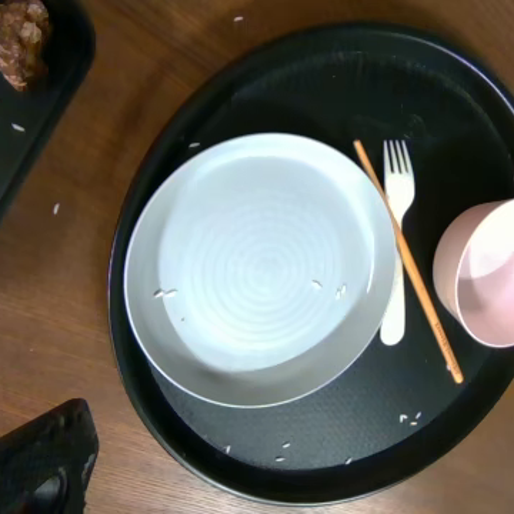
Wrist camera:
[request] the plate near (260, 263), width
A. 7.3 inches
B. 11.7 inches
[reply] A
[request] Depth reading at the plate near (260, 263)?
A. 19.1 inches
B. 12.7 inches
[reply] B
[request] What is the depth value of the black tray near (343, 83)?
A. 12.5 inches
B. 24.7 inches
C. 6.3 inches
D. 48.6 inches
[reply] A
